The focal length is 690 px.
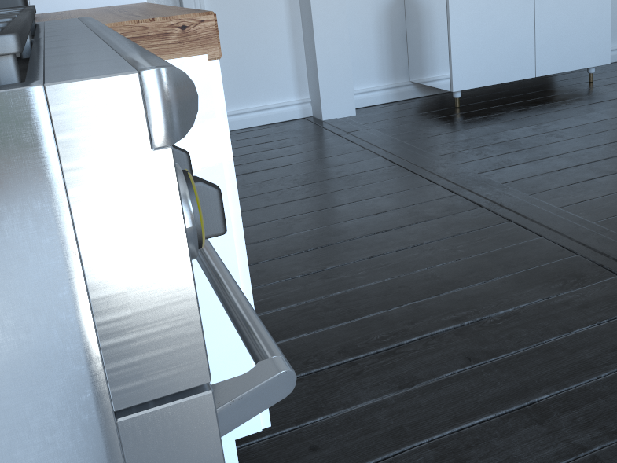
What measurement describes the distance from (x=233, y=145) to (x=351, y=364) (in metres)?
2.35

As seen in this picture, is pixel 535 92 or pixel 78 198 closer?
pixel 78 198

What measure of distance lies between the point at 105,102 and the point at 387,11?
4.25m

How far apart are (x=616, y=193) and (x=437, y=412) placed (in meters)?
1.47

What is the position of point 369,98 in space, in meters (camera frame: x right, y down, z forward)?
(0.39, -0.87, 4.45)

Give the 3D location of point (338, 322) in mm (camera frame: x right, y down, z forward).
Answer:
(82, 243, 1898)

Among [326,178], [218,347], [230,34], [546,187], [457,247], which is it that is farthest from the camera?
[230,34]

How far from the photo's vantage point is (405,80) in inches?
178

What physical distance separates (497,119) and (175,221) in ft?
12.0

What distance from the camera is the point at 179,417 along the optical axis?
0.41 m

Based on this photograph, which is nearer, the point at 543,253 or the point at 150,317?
the point at 150,317

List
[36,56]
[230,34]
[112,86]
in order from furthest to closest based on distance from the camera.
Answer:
[230,34], [36,56], [112,86]

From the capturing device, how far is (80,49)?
482mm

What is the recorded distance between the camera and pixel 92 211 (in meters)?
0.35

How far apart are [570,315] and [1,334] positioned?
167 centimetres

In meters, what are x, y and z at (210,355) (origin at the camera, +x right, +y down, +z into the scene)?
(-0.16, 0.21, 1.20)

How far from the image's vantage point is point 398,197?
9.09 feet

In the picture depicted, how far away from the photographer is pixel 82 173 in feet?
1.13

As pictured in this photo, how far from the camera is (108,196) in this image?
35 centimetres

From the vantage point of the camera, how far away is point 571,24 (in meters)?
4.17

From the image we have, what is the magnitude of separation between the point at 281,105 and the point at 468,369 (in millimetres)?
2900

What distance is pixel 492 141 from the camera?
11.1 feet

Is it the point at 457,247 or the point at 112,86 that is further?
the point at 457,247
